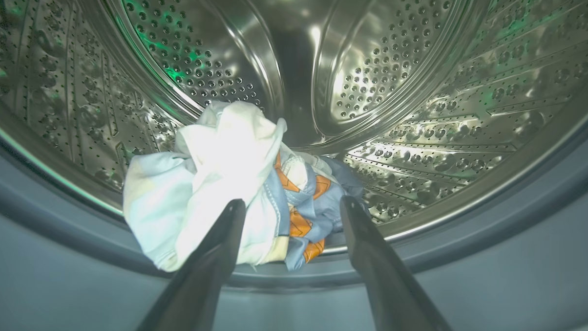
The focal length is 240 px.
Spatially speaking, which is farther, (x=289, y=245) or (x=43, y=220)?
(x=289, y=245)

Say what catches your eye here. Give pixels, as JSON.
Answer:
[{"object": "drum", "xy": [377, 63]}]

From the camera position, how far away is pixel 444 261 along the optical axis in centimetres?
14.3

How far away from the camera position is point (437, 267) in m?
0.143

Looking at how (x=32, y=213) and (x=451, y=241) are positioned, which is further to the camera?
(x=451, y=241)

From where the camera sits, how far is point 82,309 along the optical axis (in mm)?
103

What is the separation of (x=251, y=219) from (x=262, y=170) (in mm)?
30

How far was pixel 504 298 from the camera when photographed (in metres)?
0.113

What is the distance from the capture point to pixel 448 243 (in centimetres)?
14.7

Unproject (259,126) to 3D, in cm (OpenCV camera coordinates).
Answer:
(-2.1, -2.3, 14.5)

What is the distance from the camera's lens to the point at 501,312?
11.1cm

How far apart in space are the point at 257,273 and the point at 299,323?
39 millimetres

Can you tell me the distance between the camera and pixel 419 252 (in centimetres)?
15.7

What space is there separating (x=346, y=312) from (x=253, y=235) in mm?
75

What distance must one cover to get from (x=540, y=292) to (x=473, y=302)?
0.030 meters

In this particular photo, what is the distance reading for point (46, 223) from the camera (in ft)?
0.356

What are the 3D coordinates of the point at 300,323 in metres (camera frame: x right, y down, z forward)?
(0.004, 0.094, 0.143)
